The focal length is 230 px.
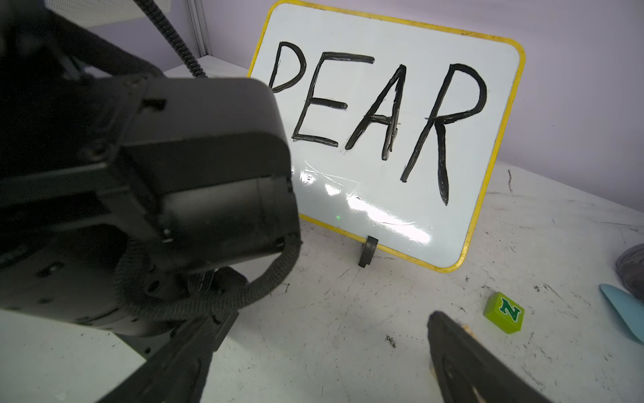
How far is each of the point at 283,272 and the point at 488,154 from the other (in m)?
0.294

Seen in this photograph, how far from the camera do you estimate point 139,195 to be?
0.209 feet

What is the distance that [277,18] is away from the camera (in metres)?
0.340

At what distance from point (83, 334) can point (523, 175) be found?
71.2 cm

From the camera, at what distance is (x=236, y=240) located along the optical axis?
0.270 feet

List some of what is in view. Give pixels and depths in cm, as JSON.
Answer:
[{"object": "whiteboard", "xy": [383, 216], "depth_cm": 28.8}]

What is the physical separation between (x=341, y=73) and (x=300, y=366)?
0.334 metres

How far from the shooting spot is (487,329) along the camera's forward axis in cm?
26.5

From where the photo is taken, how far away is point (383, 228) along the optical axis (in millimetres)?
286

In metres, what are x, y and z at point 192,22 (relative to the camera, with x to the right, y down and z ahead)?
(-0.362, -0.469, 0.651)

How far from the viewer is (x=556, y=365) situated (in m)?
0.248

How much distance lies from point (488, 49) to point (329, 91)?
0.204 metres

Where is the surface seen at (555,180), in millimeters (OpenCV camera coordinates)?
(504, -32, 477)

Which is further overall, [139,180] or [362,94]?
[362,94]

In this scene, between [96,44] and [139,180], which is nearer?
[139,180]

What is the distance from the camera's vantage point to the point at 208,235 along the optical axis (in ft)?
0.258

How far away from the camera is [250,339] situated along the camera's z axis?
23.4cm

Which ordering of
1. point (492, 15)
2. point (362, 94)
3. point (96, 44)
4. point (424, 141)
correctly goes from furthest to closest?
point (492, 15) > point (362, 94) > point (424, 141) > point (96, 44)
